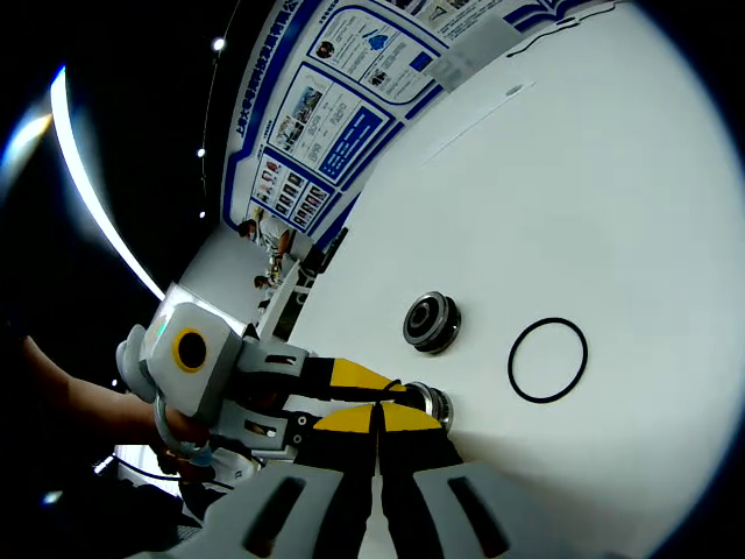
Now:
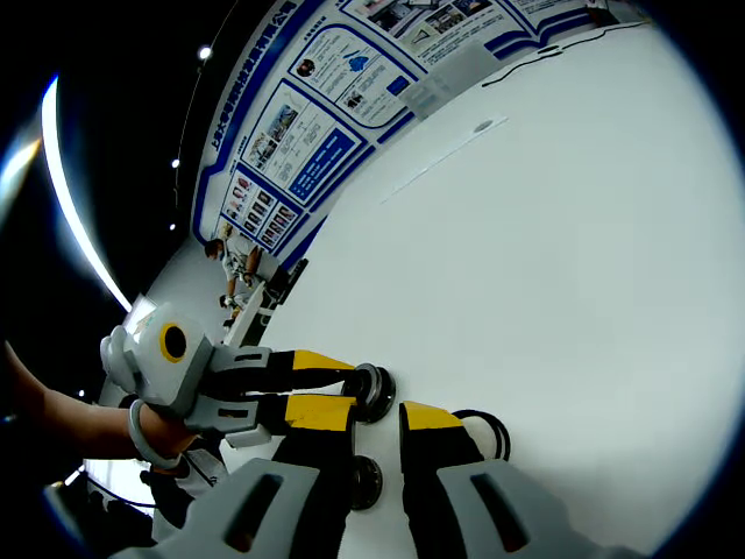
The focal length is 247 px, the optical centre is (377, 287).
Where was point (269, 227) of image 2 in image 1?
[301, 208]
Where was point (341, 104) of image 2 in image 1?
[365, 82]
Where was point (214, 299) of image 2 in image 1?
[250, 281]
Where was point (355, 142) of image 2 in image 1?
[383, 119]
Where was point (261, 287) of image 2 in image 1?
[296, 266]
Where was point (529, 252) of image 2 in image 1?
[567, 186]
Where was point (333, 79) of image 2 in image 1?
[354, 59]
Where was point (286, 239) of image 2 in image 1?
[319, 218]
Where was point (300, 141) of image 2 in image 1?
[327, 121]
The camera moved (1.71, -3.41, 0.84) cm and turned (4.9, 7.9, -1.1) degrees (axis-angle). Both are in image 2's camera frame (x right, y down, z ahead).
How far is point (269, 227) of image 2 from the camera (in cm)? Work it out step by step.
In image 1: (301, 208)
Lens distortion: too large to triangulate
Estimated depth ≈ 319.4 cm
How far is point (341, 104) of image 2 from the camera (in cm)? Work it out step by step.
In image 1: (365, 82)
Lens distortion: too large to triangulate
Estimated depth ≈ 169.2 cm
